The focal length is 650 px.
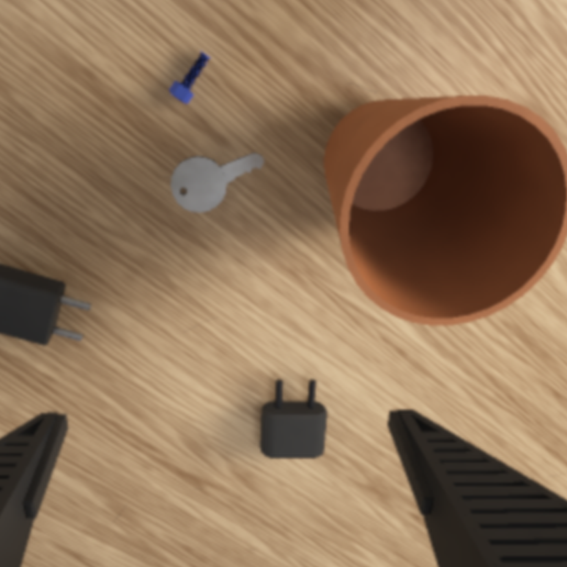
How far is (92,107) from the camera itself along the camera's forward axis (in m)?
0.313

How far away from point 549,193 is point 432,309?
0.057 metres

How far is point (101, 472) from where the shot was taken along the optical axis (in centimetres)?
38.9

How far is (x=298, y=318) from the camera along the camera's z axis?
0.365 meters

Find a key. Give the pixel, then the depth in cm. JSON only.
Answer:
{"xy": [208, 180], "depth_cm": 32.9}

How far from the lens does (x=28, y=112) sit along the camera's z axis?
0.311 metres

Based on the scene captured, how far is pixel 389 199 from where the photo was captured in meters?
0.341

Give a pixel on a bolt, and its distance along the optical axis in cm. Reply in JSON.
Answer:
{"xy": [188, 83], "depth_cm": 30.8}

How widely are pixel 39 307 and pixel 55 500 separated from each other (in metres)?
0.145

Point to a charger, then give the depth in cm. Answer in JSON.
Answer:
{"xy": [24, 305], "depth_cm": 32.1}

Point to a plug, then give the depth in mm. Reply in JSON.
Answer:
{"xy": [292, 426], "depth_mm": 368}

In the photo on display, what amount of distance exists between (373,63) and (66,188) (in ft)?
0.532

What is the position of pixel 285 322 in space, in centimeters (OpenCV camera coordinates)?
(0.1, 2.2, 36.5)

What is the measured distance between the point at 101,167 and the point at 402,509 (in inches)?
11.16

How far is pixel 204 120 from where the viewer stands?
1.055 feet

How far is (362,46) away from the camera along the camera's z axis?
0.318m

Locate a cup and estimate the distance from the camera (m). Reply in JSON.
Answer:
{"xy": [448, 204], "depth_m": 0.312}

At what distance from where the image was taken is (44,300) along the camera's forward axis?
321 mm

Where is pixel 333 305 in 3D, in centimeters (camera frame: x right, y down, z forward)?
(2.7, 1.3, 36.4)
